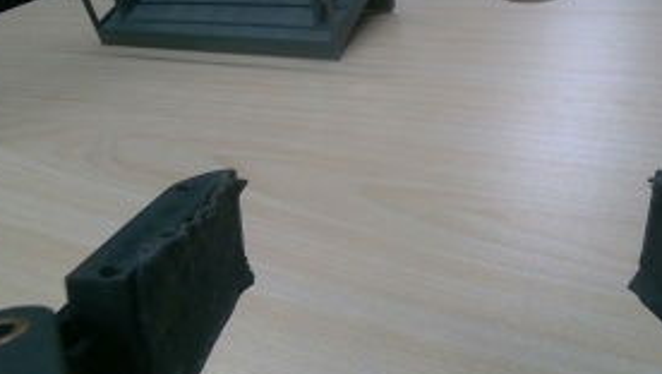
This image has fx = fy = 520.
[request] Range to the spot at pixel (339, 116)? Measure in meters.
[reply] 0.283m
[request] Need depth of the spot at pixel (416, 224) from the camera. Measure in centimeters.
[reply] 20.5cm
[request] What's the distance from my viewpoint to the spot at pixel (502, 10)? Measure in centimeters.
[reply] 36.3cm
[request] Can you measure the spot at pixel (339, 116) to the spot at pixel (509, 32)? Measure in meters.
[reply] 0.142m
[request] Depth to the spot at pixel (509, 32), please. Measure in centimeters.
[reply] 33.4cm
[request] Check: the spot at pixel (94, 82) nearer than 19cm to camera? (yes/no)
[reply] No
